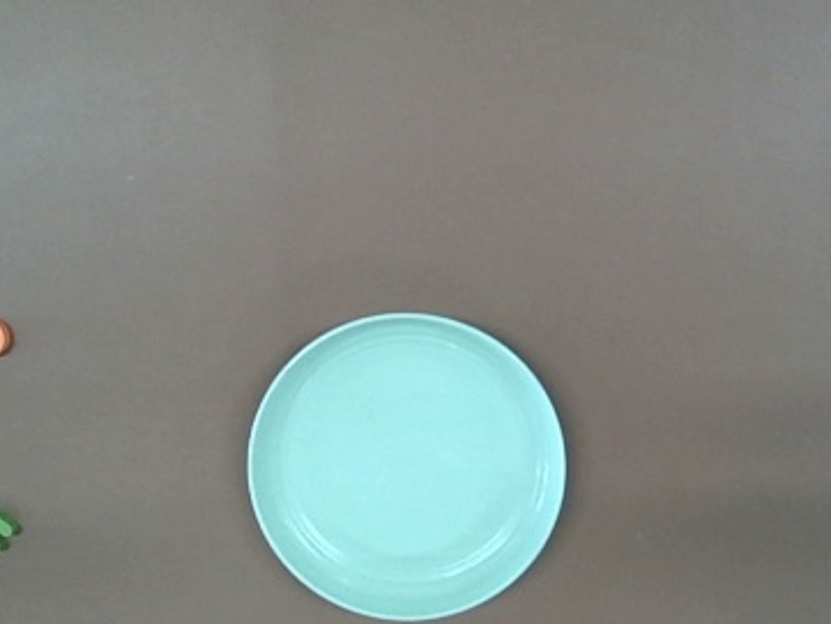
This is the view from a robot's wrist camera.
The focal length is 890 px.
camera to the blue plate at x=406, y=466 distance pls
57.7 cm
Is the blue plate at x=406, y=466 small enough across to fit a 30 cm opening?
Yep
